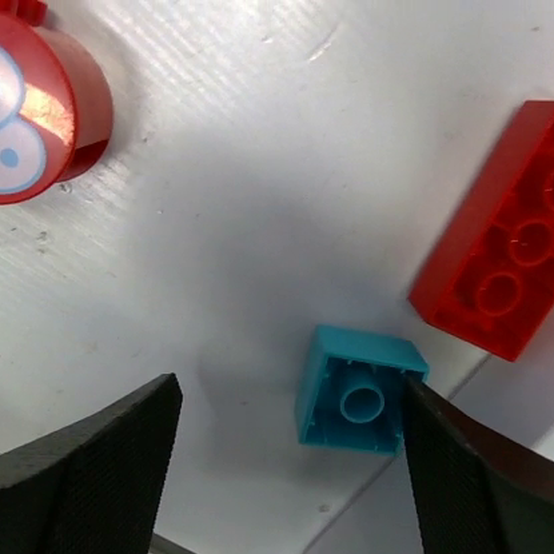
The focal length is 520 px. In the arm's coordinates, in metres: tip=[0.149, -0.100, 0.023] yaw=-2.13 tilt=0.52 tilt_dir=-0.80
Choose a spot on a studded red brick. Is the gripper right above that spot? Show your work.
Studded red brick: at (529, 227)
Where the gripper would land: (281, 359)
Error right in the picture ≈ 0.063 m
Error up in the picture ≈ 0.046 m
Picture right, in the arm's axes = (cos(yaw), sin(yaw)) = (cos(-2.13), sin(-2.13)) = (-0.531, -0.848)
Picture up, in the arm's axes = (-sin(yaw), cos(yaw)) = (0.848, -0.531)
Move = error right × picture right + error up × picture up = 0.063 × (-0.531, -0.848) + 0.046 × (0.848, -0.531) = (0.006, -0.078) m
New position = tip + move = (0.149, -0.100) + (0.006, -0.078) = (0.155, -0.178) m
Distance to move = √(0.006² + (-0.078)²) = 0.078 m
Lined up (within 0.02 m)? 0.078 ≥ 0.02, so no
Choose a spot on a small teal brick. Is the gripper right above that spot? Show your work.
Small teal brick: at (357, 407)
Where the gripper would land: (281, 359)
Error right in the picture ≈ 0.021 m
Error up in the picture ≈ -0.008 m
Picture right, in the arm's axes = (cos(yaw), sin(yaw)) = (cos(-2.13), sin(-2.13)) = (-0.531, -0.848)
Picture up, in the arm's axes = (-sin(yaw), cos(yaw)) = (0.848, -0.531)
Move = error right × picture right + error up × picture up = 0.021 × (-0.531, -0.848) + (-0.008) × (0.848, -0.531) = (-0.018, -0.014) m
New position = tip + move = (0.149, -0.100) + (-0.018, -0.014) = (0.131, -0.114) m
Distance to move = √((-0.018)² + (-0.014)²) = 0.023 m
Lined up (within 0.02 m)? 0.023 ≥ 0.02, so no
